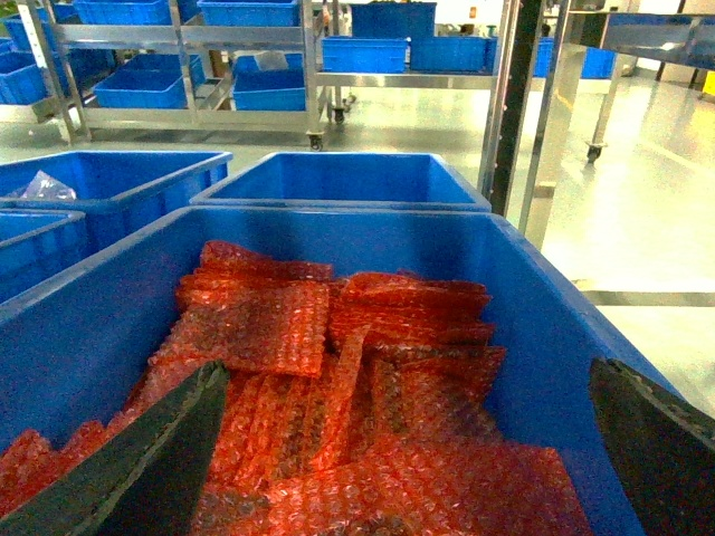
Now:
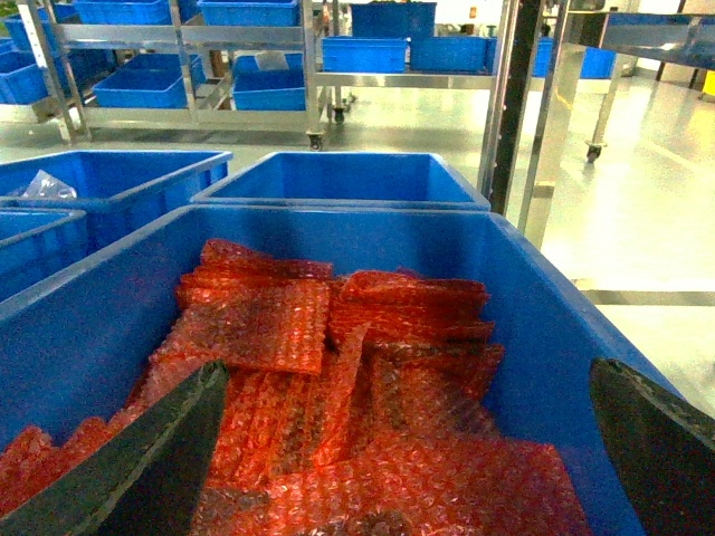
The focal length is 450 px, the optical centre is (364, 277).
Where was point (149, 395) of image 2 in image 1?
[148, 398]
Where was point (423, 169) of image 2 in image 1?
[424, 169]
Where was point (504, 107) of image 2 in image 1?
[504, 108]
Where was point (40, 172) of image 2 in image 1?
[40, 173]
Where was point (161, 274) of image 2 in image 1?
[160, 275]
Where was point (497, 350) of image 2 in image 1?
[498, 352]
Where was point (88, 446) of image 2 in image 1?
[86, 449]
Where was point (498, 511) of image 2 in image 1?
[500, 517]
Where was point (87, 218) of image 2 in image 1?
[86, 219]
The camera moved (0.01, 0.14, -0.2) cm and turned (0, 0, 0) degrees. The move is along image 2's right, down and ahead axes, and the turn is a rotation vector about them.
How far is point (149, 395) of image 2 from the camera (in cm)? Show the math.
In image 1: (148, 398)
Lens distortion: small
With the camera's turn undone = (148, 398) rotated by (0, 0, 0) degrees = (148, 398)
Disparity in y = 398 - 395 = 3 px, too small to triangulate
Depth by eye: about 32.4 cm
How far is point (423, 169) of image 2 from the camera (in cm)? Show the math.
In image 1: (424, 169)
Lens distortion: small
With the camera's turn undone = (424, 169) rotated by (0, 0, 0) degrees = (424, 169)
Disparity in x = 424 - 423 = 1 px, too small to triangulate
Depth by eye: about 92.6 cm
